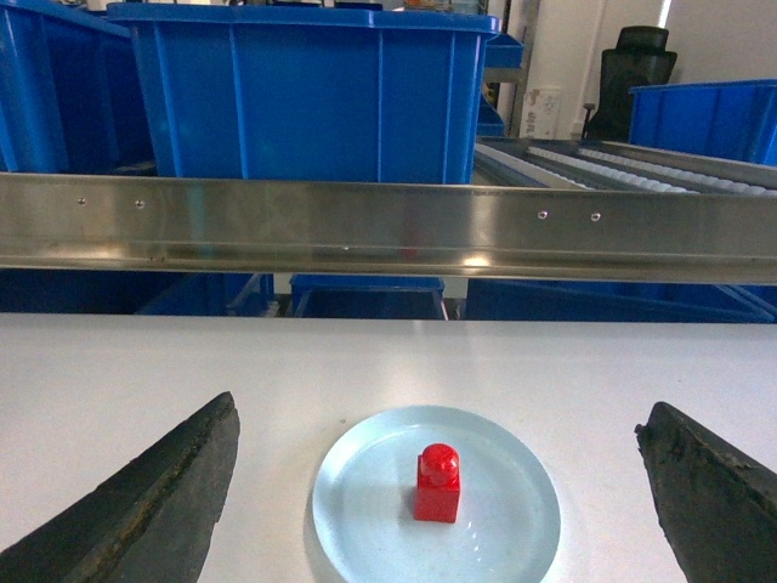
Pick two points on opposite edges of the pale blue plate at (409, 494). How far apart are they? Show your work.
True span ≈ 18.4 cm
Edge pixels: (312, 494), (555, 494)
Span in the image = 555 - 312 = 243 px
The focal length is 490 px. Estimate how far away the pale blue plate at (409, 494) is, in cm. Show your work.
Distance from the camera = focal length * true span / span in the image = 490 * 18.4 / 243 = 37.1 cm
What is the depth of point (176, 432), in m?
0.082
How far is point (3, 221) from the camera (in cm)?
48.7
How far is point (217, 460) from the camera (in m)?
0.087
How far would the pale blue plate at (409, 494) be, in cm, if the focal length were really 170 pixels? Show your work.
Distance from the camera = focal length * true span / span in the image = 170 * 18.4 / 243 = 12.9 cm
